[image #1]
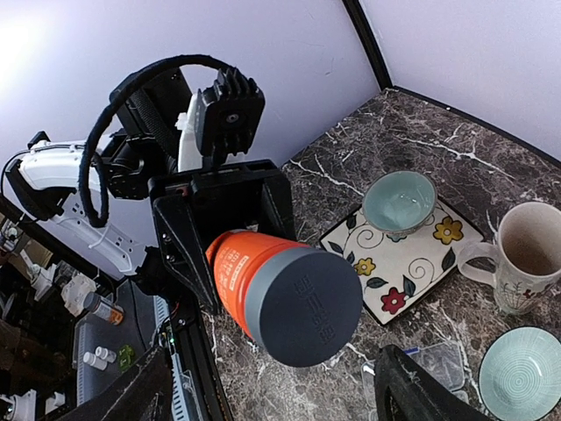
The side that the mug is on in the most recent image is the right.
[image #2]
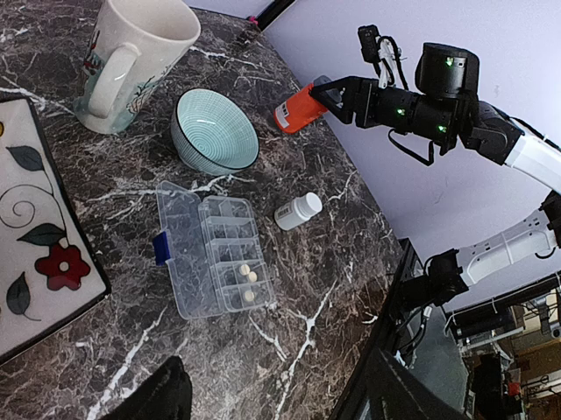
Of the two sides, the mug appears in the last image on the left.
